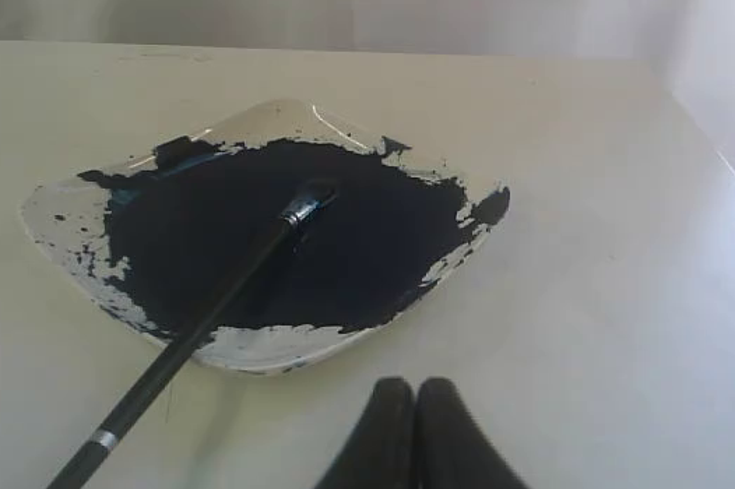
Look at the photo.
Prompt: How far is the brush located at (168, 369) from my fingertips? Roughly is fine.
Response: ~21 cm

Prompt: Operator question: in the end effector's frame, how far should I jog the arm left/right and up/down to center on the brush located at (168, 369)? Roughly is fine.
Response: 10 cm left, 8 cm down

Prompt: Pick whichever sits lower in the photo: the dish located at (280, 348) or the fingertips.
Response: the fingertips

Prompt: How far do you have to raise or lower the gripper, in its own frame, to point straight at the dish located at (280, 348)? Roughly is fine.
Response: 9 cm down

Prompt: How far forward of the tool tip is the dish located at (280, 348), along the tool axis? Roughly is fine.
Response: ~20 cm

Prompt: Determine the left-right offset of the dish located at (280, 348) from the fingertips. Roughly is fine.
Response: 6 cm left

